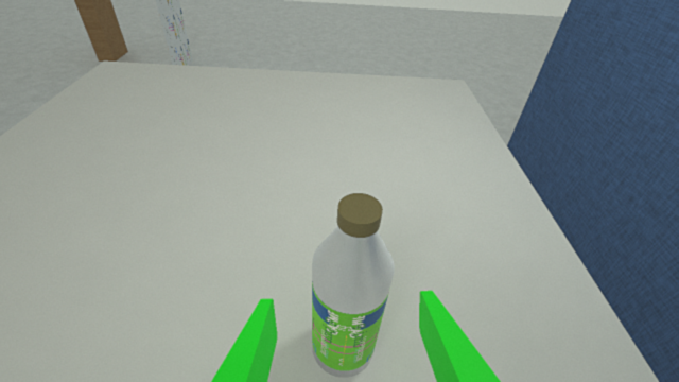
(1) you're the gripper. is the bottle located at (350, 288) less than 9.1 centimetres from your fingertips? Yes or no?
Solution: no
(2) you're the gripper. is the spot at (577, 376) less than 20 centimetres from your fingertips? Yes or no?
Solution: no
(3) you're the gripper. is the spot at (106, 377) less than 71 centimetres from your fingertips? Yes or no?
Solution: yes
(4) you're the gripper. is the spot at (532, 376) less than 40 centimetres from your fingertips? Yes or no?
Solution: yes
